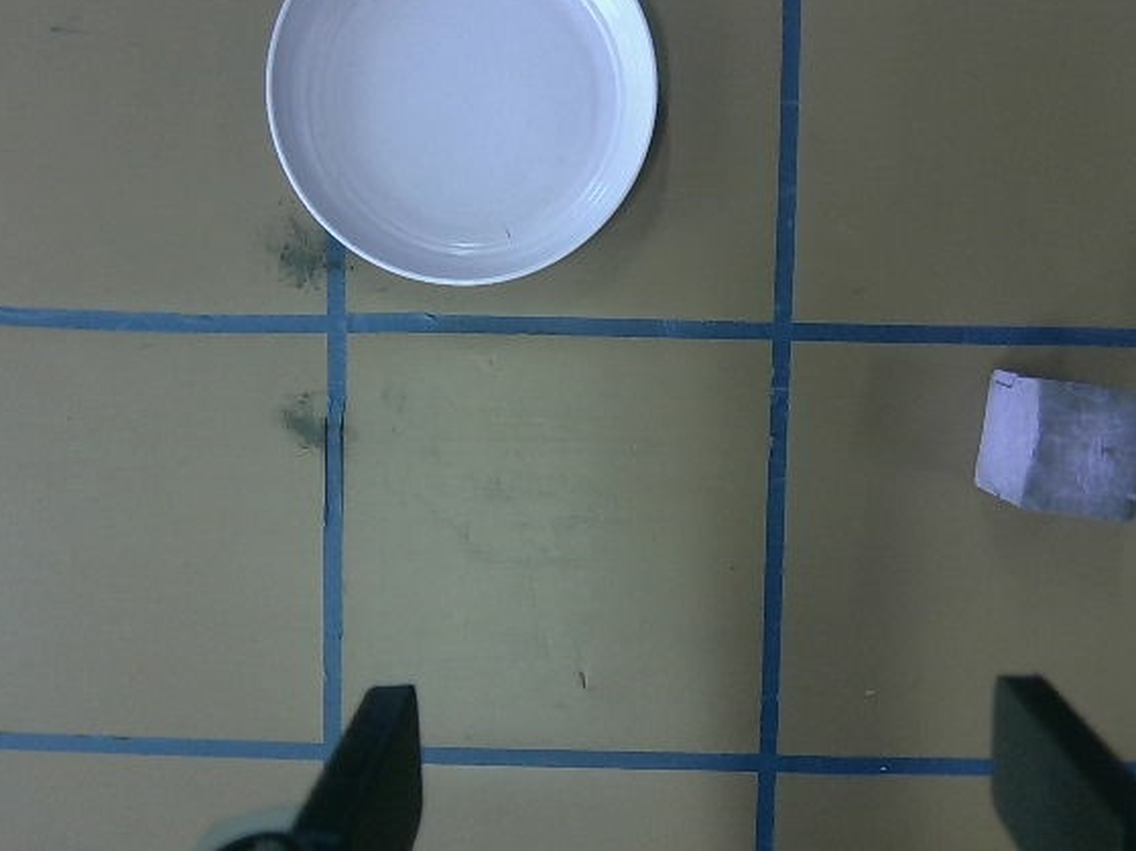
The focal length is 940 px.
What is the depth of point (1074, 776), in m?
0.118
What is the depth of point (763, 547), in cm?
50.9
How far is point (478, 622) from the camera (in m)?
0.512
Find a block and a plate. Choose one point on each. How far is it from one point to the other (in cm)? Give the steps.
Block: pixel (1059, 439), depth ~ 44.5 cm
Plate: pixel (464, 57), depth ~ 49.4 cm
Offset in the image plane ~ 35.1 cm
Depth offset = 49.4 - 44.5 = 4.9 cm
Straight-line distance = sqrt(offset in the image plane**2 + depth offset**2) = sqrt(35.1**2 + 4.9**2) = 35.4 cm
